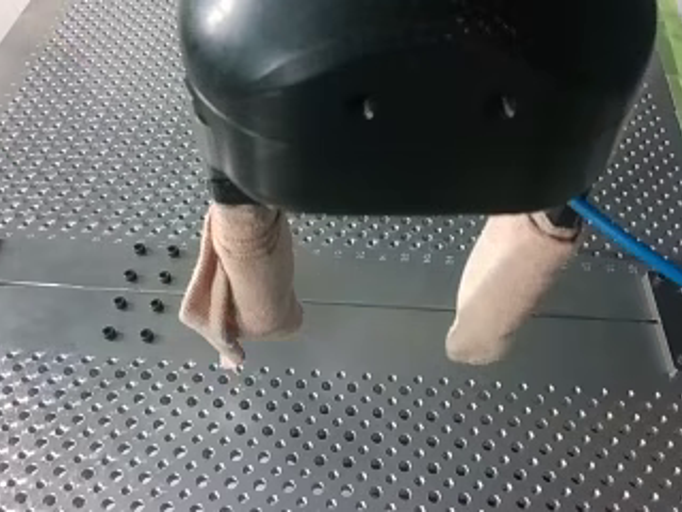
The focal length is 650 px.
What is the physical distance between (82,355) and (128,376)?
0.147ft

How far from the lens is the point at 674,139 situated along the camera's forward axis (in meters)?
0.69

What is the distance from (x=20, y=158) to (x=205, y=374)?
331 mm

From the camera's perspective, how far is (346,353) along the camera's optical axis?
51.2cm

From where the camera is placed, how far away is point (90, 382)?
49.4cm

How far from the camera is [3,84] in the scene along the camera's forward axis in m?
0.74

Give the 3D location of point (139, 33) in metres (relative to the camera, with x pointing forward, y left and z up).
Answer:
(0.813, 0.248, 0.275)

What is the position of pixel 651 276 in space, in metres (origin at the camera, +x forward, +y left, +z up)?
(0.559, -0.267, -0.018)

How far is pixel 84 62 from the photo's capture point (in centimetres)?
76.9

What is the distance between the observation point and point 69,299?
0.55 metres

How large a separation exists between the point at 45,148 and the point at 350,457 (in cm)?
45.3

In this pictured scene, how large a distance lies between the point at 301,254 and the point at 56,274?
0.696ft

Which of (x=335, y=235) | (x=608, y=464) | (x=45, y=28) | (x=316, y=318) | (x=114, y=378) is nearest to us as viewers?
(x=608, y=464)

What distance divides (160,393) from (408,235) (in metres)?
0.26

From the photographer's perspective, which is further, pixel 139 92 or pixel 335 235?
pixel 139 92

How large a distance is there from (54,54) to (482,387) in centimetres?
63.2

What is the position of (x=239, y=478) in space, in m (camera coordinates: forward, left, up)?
(0.445, 0.070, -0.154)

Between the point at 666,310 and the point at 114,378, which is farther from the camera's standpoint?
the point at 666,310

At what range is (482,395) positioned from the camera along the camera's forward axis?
1.603 ft

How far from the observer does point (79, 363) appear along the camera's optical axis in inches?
19.89

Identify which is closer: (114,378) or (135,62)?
(114,378)

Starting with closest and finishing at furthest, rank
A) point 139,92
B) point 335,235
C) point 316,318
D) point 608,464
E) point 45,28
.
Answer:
point 608,464 → point 316,318 → point 335,235 → point 139,92 → point 45,28

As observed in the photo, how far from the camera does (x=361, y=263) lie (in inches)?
22.58
